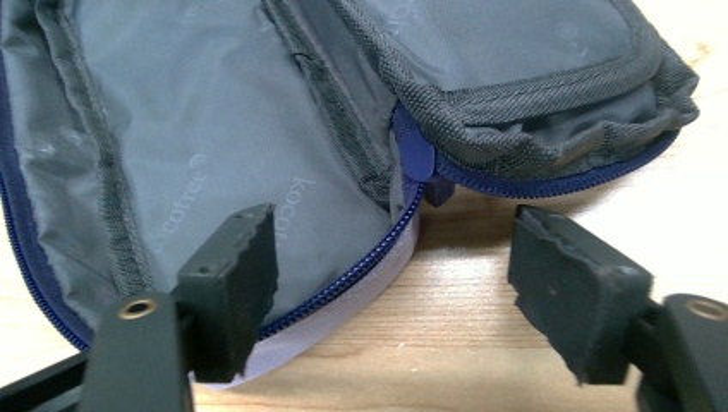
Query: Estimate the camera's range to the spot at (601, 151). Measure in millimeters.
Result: 101mm
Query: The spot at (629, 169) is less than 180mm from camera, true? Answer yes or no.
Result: yes
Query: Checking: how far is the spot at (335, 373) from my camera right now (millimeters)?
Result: 117mm
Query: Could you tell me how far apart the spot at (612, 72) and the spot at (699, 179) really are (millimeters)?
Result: 48mm
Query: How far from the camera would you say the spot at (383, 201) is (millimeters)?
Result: 105mm
